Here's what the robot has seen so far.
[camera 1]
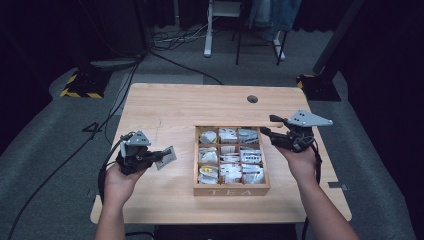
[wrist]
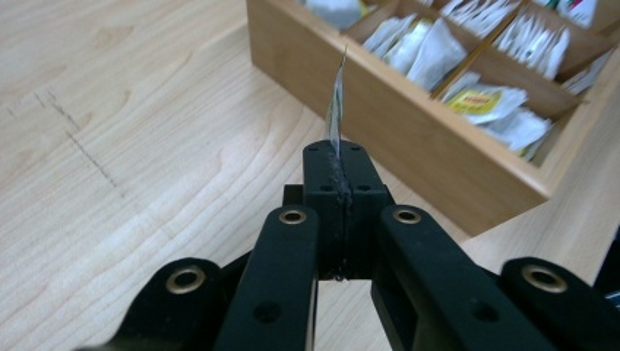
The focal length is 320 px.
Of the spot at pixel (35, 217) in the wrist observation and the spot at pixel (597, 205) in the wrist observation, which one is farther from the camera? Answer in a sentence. When the spot at pixel (597, 205) in the wrist observation and the spot at pixel (35, 217) in the wrist observation are compared by camera distance, the farther is the spot at pixel (597, 205) in the wrist observation.
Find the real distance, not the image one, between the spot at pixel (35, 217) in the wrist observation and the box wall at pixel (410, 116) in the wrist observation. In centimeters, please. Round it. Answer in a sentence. distance from the spot at pixel (35, 217) in the wrist observation to the box wall at pixel (410, 116) in the wrist observation is roughly 25 centimeters
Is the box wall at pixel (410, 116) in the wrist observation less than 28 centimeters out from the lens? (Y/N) Y
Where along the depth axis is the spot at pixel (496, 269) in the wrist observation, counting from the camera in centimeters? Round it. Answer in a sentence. Relative to the camera, the spot at pixel (496, 269) in the wrist observation sits at a depth of 22 centimeters.
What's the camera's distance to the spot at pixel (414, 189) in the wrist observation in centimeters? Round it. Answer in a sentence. From the lens, the spot at pixel (414, 189) in the wrist observation is about 23 centimeters away.
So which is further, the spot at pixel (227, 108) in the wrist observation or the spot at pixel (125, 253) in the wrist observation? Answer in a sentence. Checking the spot at pixel (227, 108) in the wrist observation against the spot at pixel (125, 253) in the wrist observation, the farther from the camera turns out to be the spot at pixel (227, 108) in the wrist observation.
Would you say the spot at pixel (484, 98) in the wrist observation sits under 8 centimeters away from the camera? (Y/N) N
